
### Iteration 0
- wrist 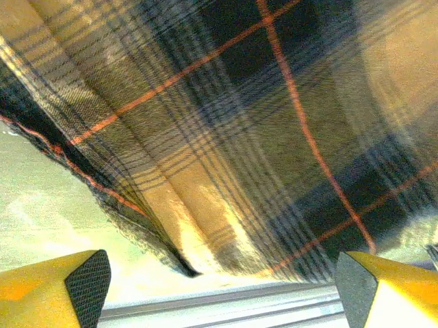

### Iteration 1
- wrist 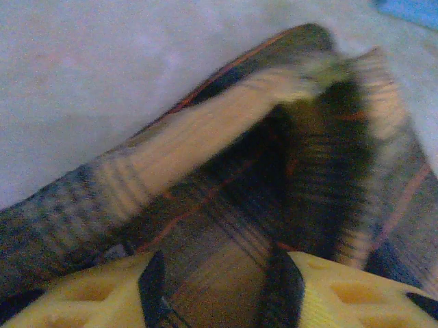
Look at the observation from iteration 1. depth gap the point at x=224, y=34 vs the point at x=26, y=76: 36 mm.
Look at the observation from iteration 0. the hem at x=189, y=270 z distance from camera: 143 mm.
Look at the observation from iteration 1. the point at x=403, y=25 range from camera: 203 mm.
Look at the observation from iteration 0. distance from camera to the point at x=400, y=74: 131 mm.
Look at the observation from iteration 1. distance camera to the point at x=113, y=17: 108 mm.
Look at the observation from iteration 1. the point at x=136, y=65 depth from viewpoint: 114 mm.
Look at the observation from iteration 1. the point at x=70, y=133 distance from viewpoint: 104 mm.
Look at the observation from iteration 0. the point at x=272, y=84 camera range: 114 mm.
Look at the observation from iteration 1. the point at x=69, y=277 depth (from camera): 69 mm.
